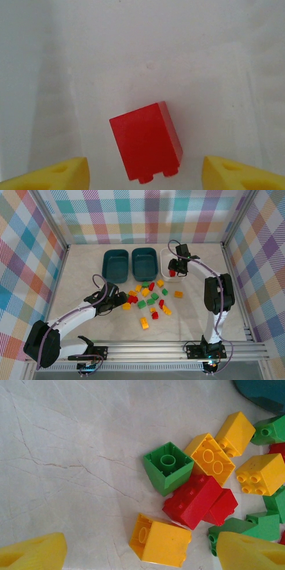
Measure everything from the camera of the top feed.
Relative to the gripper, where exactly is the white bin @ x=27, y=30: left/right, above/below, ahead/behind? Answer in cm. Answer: 8.0 centimetres left, 3.6 centimetres up and 8.9 centimetres forward.
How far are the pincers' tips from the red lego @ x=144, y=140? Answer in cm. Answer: The fingertips are 3.7 centimetres from the red lego @ x=144, y=140.
